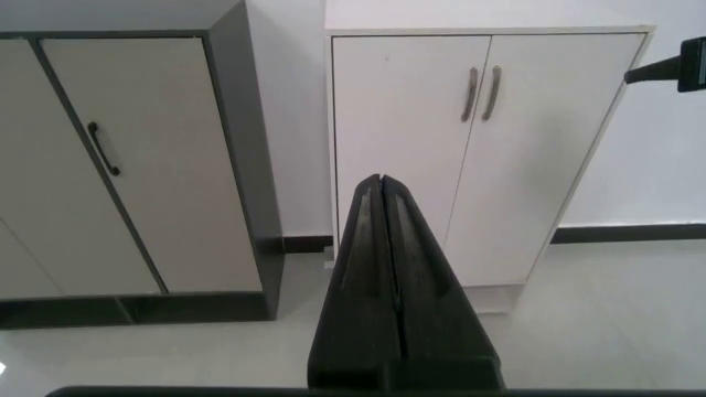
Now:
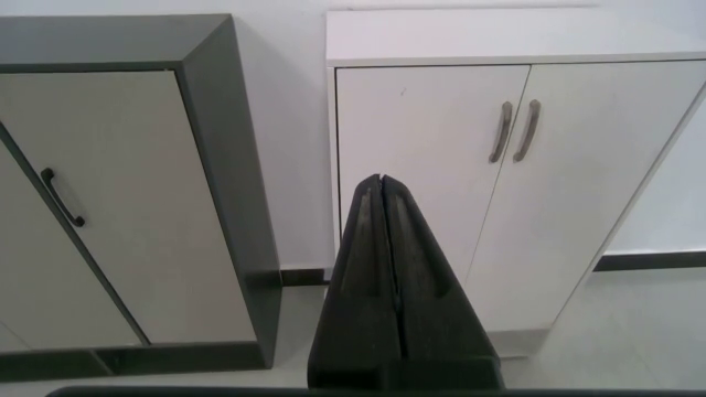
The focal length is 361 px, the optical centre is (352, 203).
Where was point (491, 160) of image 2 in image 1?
[462, 120]
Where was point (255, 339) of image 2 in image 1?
[261, 289]
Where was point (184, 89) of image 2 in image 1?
[209, 55]
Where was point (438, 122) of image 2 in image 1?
[417, 85]
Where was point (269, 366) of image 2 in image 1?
[273, 318]
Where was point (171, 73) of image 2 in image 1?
[199, 40]
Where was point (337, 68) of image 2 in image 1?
[333, 37]
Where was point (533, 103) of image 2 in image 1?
[495, 69]
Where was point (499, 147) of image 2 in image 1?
[468, 108]
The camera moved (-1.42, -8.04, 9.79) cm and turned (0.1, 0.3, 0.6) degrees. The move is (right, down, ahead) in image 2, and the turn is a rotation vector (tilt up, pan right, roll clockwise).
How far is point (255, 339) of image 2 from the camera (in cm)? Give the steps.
Match in image 1: (261, 289)
Lens distortion: small
With the camera's turn undone = (261, 289) rotated by (-0.1, -0.3, -0.6) degrees = (260, 291)
Disparity in y = 291 - 339 = -48 px
Pixels from centre = 291 - 203 = 88 px
Depth = (focal length * move down - pixels from centre * move ahead) / disparity = (361 * (-8.04) - 88 * 9.79) / (-48) = (-2902.44 - 861.52) / (-48) = -3763.96 / (-48) = 78.4 cm
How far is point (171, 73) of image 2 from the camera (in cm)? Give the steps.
Match in image 1: (199, 40)
Lens distortion: small
With the camera's turn undone = (199, 40) rotated by (-0.1, -0.3, -0.6) degrees = (195, 42)
Disparity in y = 42 - 73 = -31 px
Pixels from centre = 42 - 203 = -161 px
Depth = (focal length * move down - pixels from centre * move ahead) / disparity = (361 * (-8.04) - (-161) * 9.79) / (-31) = (-2902.44 - (-1576.19)) / (-31) = -1326.25 / (-31) = 42.8 cm
